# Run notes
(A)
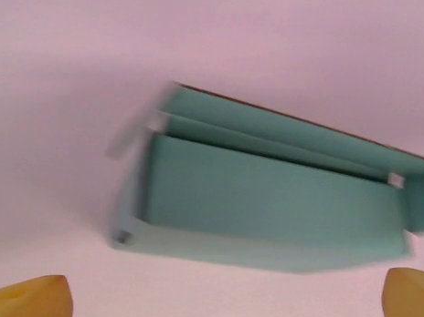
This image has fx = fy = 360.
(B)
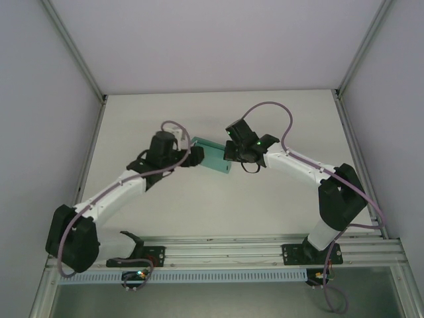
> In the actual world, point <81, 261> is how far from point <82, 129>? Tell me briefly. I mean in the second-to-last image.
approx 0.092 m
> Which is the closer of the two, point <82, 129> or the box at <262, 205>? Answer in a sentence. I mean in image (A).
It looks like the box at <262, 205> is nearer.
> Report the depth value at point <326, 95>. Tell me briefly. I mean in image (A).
Close to 0.373 m.
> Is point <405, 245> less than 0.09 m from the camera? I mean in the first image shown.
no
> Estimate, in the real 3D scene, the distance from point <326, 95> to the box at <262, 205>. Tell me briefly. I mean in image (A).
Straight line: 0.247 m.
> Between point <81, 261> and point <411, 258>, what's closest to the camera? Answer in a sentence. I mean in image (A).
Point <81, 261> is nearer the lens.
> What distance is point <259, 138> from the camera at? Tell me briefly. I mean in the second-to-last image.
Close to 0.170 m.
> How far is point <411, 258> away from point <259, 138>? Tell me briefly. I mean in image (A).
Roughly 0.259 m in a straight line.
